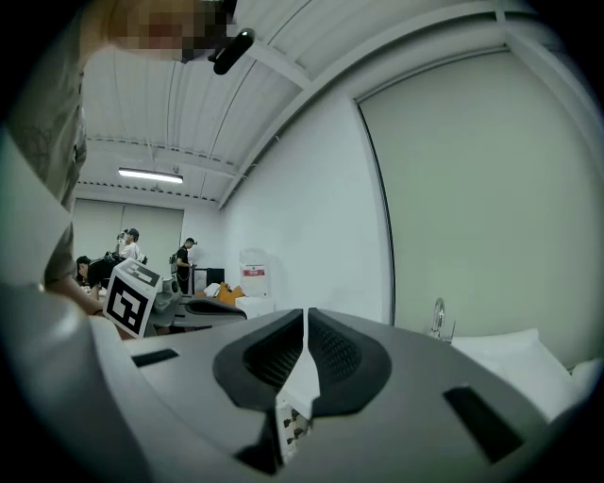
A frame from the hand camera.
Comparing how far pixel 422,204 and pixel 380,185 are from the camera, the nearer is pixel 422,204.
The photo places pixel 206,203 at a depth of 356 cm.
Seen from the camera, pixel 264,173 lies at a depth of 181 cm.
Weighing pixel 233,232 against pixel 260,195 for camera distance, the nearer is pixel 260,195.
